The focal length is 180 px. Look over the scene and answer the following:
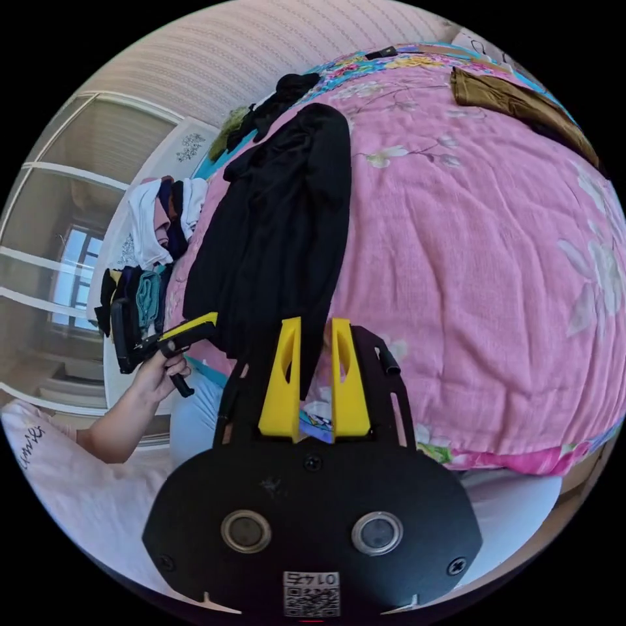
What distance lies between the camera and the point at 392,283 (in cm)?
14.0

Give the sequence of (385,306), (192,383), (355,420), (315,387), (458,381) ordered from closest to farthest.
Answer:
(355,420)
(458,381)
(385,306)
(315,387)
(192,383)

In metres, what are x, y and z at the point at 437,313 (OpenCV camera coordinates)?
(0.090, -0.004, 0.116)

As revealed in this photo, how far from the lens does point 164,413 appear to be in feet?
3.413

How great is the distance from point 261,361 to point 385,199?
0.180 metres

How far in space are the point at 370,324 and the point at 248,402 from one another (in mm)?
112

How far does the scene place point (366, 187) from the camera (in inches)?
6.39

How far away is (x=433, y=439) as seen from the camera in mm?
114

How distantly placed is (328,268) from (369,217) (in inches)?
2.60

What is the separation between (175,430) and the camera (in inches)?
12.14

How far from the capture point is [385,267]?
14.5cm

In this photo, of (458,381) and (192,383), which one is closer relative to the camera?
(458,381)

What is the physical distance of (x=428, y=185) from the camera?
0.410ft

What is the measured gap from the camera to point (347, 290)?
6.50 inches

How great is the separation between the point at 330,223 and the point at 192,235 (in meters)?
0.620

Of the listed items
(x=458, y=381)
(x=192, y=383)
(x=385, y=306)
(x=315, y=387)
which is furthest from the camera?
(x=192, y=383)

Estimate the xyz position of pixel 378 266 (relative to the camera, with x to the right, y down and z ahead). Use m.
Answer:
(0.055, -0.046, 0.149)

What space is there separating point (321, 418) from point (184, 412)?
1.239 ft

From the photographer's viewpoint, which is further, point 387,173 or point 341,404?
point 387,173

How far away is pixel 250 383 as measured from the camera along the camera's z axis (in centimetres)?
7.5

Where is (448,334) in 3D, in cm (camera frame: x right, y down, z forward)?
(9.5, 1.0, 11.0)

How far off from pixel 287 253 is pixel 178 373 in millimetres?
245

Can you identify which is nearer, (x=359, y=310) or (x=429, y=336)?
(x=429, y=336)
